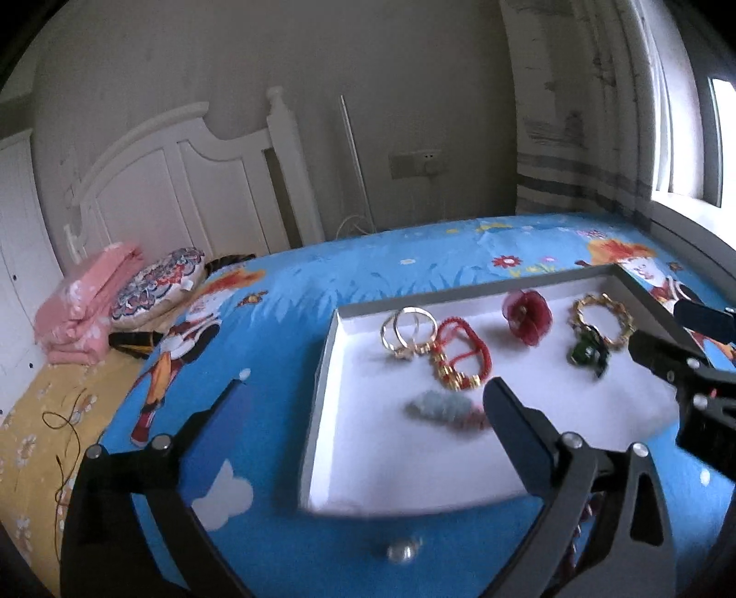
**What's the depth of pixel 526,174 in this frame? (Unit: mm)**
588 mm from the camera.

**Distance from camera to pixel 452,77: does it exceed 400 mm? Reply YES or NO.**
YES

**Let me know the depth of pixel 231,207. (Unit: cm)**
About 87.5 cm from the camera.

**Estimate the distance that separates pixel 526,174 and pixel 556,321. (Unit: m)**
Close to 0.567 m.

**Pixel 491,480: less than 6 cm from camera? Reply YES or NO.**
NO

